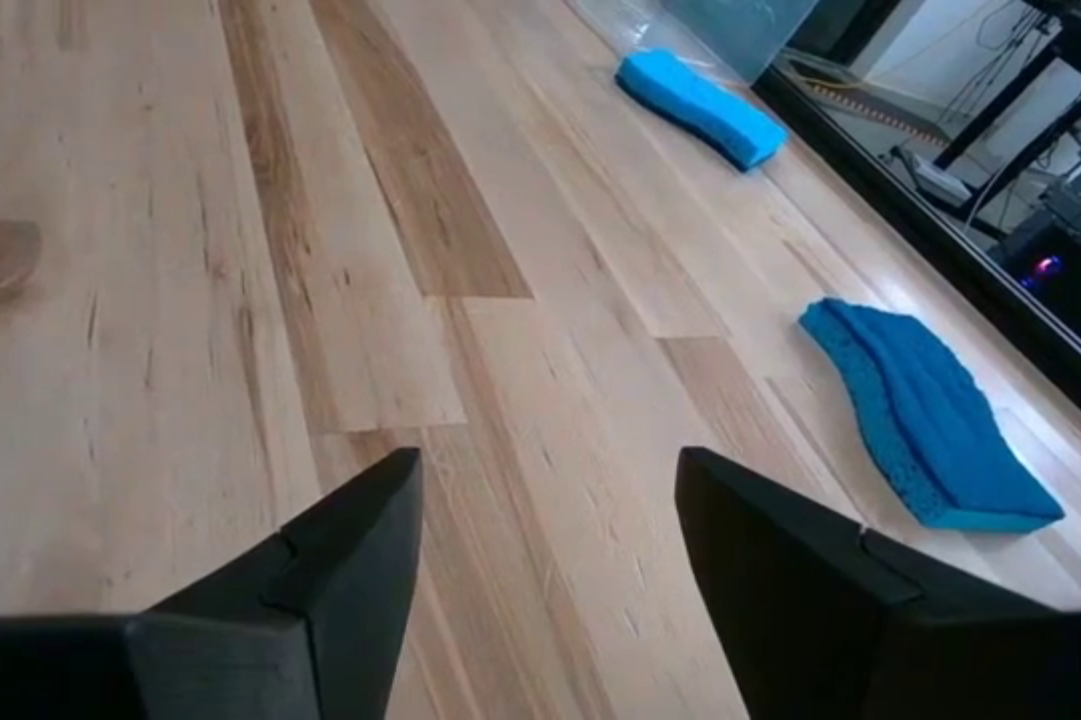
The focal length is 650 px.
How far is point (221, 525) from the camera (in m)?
0.14
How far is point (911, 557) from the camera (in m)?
0.07
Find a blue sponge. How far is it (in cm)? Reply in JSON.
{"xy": [963, 487], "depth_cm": 22.2}
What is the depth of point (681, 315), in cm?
25.7
